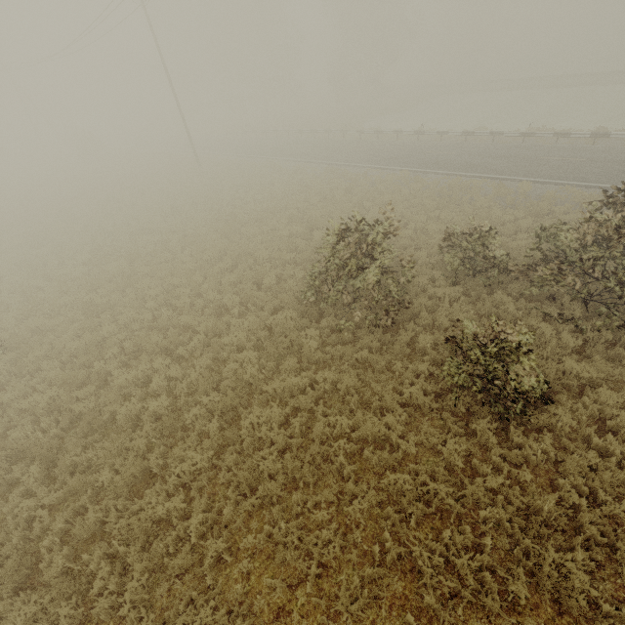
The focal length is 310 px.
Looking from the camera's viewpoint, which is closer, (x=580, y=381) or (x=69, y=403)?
(x=580, y=381)

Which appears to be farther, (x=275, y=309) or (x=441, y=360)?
(x=275, y=309)

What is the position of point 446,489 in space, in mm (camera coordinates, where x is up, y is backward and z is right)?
(-3239, -5711, 2454)

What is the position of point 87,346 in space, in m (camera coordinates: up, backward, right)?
(-1.10, -10.23, -7.37)

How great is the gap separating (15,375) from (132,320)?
399 centimetres

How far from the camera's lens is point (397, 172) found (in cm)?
2136

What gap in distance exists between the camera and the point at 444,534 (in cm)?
547

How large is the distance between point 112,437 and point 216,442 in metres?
2.88

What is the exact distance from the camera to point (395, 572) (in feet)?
17.5

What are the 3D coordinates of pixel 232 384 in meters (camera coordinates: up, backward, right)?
(-1.92, -8.37, -2.13)

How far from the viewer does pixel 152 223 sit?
18.9 metres

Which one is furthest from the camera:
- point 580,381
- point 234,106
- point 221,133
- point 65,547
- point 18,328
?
point 234,106

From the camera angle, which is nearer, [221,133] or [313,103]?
[221,133]

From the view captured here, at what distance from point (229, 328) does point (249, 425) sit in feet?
14.7

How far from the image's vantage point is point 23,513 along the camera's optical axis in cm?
668

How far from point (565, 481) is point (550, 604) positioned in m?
2.01

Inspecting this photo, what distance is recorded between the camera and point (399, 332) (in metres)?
9.66

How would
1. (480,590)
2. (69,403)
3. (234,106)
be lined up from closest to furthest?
(480,590), (69,403), (234,106)

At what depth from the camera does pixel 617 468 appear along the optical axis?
611 centimetres
